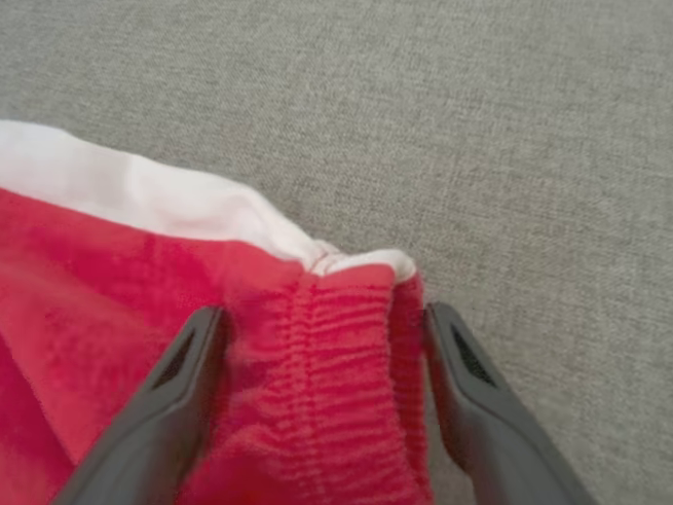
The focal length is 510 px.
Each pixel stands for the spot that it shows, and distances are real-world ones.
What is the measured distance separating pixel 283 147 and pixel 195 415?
80 mm

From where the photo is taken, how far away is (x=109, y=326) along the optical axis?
0.113 meters

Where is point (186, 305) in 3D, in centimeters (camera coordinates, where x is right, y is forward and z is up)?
(-3.5, 11.7, -1.3)

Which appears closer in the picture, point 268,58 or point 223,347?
point 223,347

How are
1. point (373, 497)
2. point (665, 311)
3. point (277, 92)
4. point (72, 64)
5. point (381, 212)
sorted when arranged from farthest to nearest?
point (72, 64)
point (277, 92)
point (381, 212)
point (665, 311)
point (373, 497)

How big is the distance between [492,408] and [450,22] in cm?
12.1

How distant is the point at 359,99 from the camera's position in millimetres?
145

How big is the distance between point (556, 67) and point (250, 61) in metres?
0.088

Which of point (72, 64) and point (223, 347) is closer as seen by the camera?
point (223, 347)

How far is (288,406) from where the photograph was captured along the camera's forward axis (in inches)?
3.43

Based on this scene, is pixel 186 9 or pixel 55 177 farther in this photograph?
pixel 186 9

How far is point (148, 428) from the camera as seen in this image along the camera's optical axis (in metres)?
0.076

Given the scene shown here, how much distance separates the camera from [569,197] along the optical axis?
0.119 meters

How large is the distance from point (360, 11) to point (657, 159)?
97 mm

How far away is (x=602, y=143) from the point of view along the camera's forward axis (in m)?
0.125

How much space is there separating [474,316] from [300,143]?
0.067 metres

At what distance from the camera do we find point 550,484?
0.215ft

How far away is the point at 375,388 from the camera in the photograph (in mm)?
87

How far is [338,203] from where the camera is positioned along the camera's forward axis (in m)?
0.129

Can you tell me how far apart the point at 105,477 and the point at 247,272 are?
0.166 feet

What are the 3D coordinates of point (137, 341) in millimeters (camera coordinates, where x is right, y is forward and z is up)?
(-45, 112, -20)

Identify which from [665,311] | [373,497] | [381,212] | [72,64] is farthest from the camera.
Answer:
[72,64]

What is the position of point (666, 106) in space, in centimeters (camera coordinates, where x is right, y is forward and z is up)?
(8.3, 12.8, 3.7)
